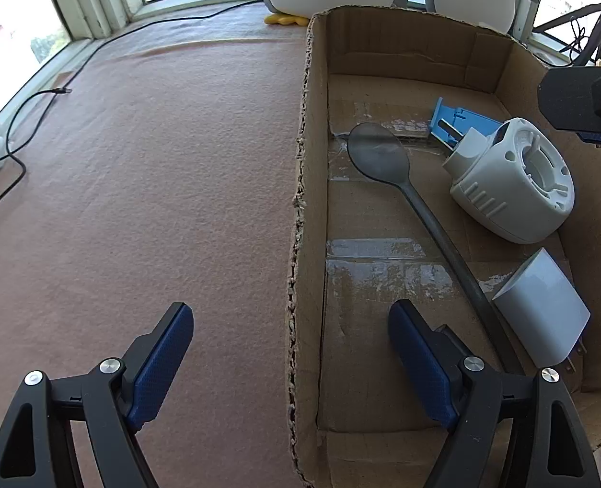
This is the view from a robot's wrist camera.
From this vantage point, how far off is the surface at (458, 256) (cm)?
Answer: 13.1 cm
Can you tell how far the surface at (378, 281) is from the camera (cm)?
Answer: 13.1 cm
Estimate how far from the lens the surface at (387, 442) is. Give it in cm.
Answer: 9.8 cm
